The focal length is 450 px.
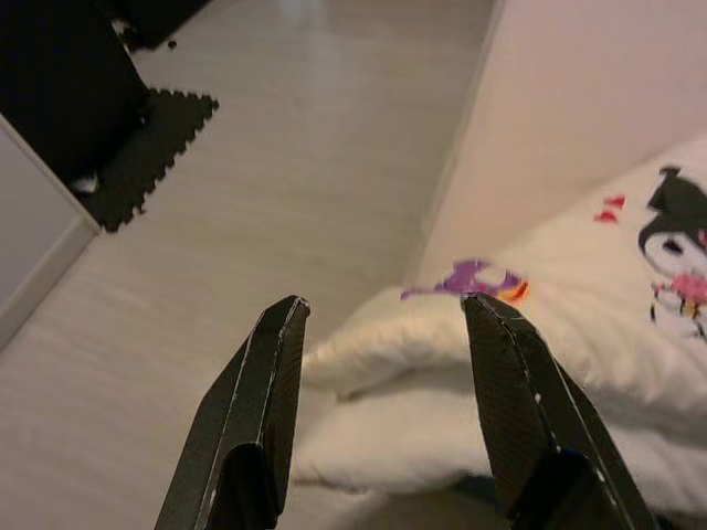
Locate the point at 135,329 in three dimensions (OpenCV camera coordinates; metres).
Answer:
(-0.497, 0.140, 1.015)

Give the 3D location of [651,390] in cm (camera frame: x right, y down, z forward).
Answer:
(20.4, 8.6, 31.5)

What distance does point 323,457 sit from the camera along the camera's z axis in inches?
14.55

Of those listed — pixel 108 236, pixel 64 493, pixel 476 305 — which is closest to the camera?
pixel 476 305

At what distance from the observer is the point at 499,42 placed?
778mm

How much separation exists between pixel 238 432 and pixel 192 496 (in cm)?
1.0

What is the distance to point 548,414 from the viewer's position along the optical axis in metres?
0.071

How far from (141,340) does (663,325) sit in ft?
3.185

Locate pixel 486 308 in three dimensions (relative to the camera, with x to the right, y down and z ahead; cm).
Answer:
(2.8, 0.9, 9.7)

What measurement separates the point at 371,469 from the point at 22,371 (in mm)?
980

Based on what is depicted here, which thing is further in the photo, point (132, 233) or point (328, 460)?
point (132, 233)

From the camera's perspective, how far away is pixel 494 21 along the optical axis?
2.699 ft

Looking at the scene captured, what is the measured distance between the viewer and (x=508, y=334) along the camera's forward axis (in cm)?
8.6

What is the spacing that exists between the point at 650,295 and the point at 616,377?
90mm

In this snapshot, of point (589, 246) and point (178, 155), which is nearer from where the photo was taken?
point (589, 246)

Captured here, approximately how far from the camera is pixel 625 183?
0.490m

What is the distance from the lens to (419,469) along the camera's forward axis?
0.340m

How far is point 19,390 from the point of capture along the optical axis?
96.4 cm

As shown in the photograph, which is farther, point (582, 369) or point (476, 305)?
point (582, 369)

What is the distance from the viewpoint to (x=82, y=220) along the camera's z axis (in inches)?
44.88

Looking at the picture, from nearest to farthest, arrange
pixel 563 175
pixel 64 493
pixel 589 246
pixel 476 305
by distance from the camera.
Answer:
1. pixel 476 305
2. pixel 589 246
3. pixel 563 175
4. pixel 64 493

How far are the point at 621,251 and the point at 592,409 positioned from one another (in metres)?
0.392

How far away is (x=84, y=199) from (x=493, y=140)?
110.8cm
